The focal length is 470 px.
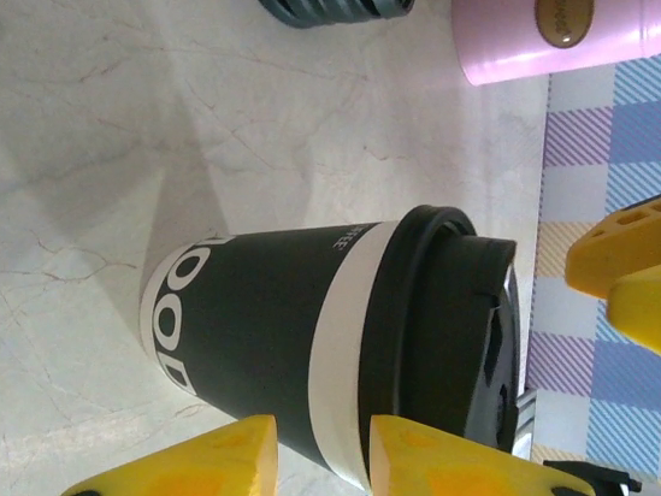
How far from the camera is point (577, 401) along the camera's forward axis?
0.71m

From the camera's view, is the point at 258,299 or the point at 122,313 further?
the point at 122,313

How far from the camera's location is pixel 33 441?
0.493ft

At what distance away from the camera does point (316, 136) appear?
0.26 metres

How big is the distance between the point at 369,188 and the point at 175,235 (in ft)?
0.50

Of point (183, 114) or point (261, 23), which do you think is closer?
point (183, 114)

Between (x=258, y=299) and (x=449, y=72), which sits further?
(x=449, y=72)

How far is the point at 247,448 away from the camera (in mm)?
74

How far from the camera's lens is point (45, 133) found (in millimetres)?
150

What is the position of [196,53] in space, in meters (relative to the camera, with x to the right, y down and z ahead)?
(-0.056, -0.081, 0.197)

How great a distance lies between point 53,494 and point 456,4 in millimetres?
429

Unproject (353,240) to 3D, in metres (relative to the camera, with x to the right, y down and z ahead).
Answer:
(0.006, -0.002, 0.133)

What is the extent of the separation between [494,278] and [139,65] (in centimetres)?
14.8

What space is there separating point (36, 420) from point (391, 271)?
12.8 centimetres

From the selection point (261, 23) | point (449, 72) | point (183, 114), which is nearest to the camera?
point (183, 114)

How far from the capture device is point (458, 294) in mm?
112

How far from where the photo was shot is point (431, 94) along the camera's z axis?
381mm

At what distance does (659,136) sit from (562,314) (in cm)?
28.9

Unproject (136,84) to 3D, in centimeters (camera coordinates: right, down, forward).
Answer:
(-7.2, -6.1, 17.5)

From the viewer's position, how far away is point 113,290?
172mm

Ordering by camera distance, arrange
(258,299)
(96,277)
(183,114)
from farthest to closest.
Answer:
(183,114) → (96,277) → (258,299)

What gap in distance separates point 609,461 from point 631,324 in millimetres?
700

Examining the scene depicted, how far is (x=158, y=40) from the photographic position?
0.18 meters
